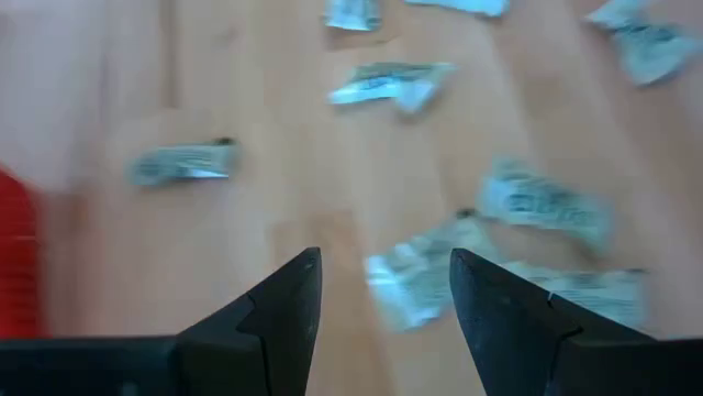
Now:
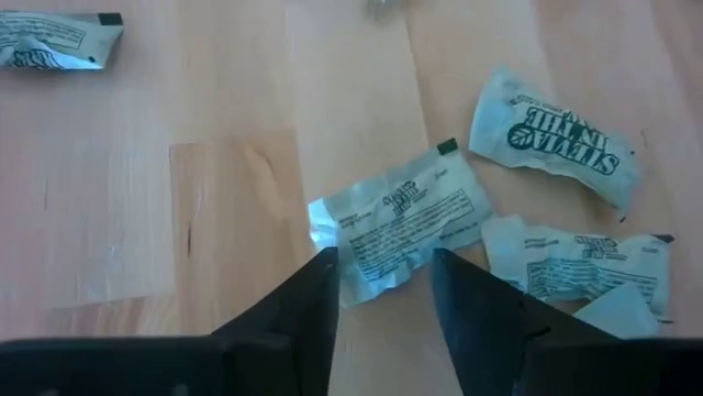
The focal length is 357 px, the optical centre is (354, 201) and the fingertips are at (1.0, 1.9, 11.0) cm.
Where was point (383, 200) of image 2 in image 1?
[421, 254]
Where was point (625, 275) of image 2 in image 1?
[607, 300]
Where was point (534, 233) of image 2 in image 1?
[535, 273]
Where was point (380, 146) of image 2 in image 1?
[416, 216]
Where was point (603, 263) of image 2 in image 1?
[589, 292]
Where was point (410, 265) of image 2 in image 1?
[443, 301]
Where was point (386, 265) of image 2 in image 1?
[425, 300]
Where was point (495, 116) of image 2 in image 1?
[497, 190]
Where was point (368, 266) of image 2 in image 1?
[412, 302]
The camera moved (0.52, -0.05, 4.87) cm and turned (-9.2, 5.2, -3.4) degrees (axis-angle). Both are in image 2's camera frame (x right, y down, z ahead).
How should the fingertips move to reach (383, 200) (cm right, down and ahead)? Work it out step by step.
Same point in image 1: (421, 254)
Lens distortion: small
Without the rotation = (421, 254) rotated by (9.2, -5.2, 3.4) degrees = (386, 199)
Parallax in x = 386 - 383 = 3 px, too small to triangulate
Depth ≈ 10.8 cm
Right of the camera = (x - centre x) × depth / focal length = (383 - 354) × 10.8 / 357 = 0.9 cm
Down from the camera = (y - centre y) × depth / focal length = (200 - 201) × 10.8 / 357 = 0.0 cm
From the fingertips = (right, down, depth) - fingertips = (0.9, 0.0, 10.8) - (1.0, 1.9, 11.0) = (-0.1, -1.9, -0.2) cm
Between the fingers? no
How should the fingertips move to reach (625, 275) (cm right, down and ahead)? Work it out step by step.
Same point in image 1: (607, 300)
Lens distortion: small
Without the rotation = (607, 300) rotated by (9.2, -5.2, 3.4) degrees = (550, 249)
Parallax in x = 550 - 625 = -75 px
Pixels from centre = 550 - 354 = 196 px
Depth = (focal length × move right - pixels from centre × move ahead) / parallax = (357 × 0.52 - 196 × 4.87) / (-75) = (185.64 - 954.52) / (-75) = -768.88 / (-75) = 10.3 cm
Right of the camera = (x - centre x) × depth / focal length = (625 - 354) × 10.3 / 357 = 7.8 cm
Down from the camera = (y - centre y) × depth / focal length = (275 - 201) × 10.3 / 357 = 2.1 cm
From the fingertips = (right, down, depth) - fingertips = (7.8, 2.1, 10.3) - (1.0, 1.9, 11.0) = (6.8, 0.2, -0.7) cm
Between the fingers? no
